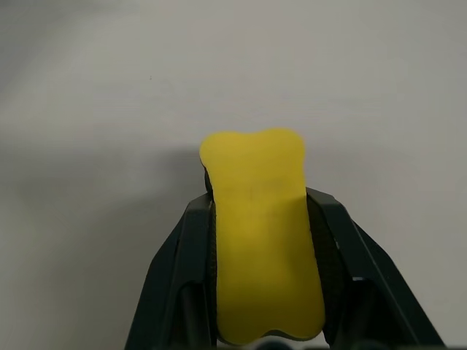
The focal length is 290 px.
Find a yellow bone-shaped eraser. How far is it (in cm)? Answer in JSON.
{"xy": [263, 233], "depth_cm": 8.1}
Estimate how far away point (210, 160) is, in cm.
9.7
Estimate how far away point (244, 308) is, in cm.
7.2
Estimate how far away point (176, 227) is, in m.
0.075
